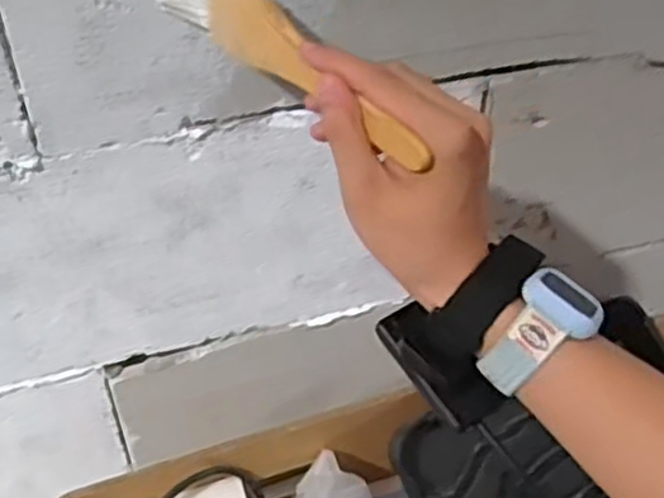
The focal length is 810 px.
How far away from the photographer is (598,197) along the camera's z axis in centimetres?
73.0

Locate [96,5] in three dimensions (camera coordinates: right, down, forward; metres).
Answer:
(-0.134, -0.139, 0.447)

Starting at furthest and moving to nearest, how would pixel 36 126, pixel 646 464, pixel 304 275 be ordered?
pixel 304 275 → pixel 36 126 → pixel 646 464

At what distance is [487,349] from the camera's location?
0.394 m

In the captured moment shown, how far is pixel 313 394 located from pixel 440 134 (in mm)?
404

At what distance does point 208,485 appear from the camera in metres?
0.634

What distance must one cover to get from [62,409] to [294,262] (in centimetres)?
21.9

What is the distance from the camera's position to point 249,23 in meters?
0.419

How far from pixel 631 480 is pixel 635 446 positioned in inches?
0.63

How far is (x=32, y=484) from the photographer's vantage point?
679mm

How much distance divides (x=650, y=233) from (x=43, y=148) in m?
0.531

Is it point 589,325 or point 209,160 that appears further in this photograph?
point 209,160

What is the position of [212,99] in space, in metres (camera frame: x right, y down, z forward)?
(-0.077, -0.096, 0.509)

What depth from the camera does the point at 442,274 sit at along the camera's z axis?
1.290 feet

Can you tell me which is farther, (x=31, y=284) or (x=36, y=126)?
(x=31, y=284)

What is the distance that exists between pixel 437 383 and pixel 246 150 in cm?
21.4

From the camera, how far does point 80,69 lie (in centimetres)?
46.6

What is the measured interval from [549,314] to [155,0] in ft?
0.896

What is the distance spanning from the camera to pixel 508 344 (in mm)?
383

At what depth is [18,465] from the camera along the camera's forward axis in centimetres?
66.3

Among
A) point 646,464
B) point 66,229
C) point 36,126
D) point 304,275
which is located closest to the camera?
point 646,464

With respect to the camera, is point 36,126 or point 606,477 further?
point 36,126

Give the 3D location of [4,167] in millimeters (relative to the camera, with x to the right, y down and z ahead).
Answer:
(-205, -51, 489)
